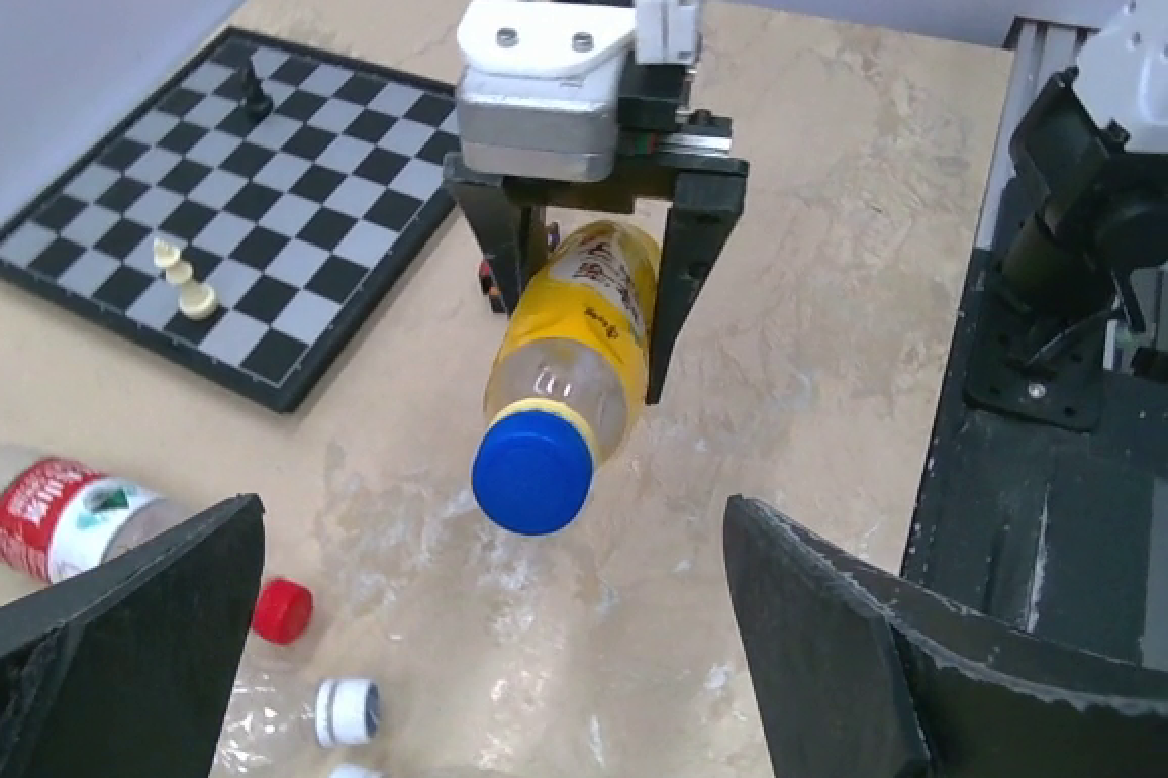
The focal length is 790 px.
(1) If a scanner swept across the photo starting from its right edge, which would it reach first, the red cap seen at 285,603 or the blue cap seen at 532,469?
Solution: the blue cap
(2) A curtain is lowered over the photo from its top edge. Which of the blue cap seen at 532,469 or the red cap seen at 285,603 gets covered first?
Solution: the blue cap
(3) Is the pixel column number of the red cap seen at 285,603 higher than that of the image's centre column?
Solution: no
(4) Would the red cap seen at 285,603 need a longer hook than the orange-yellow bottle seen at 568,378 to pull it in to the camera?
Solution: yes
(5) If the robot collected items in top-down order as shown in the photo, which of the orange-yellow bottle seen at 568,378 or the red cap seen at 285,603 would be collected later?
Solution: the red cap
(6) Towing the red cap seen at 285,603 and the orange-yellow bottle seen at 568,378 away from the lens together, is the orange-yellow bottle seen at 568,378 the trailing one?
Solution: yes
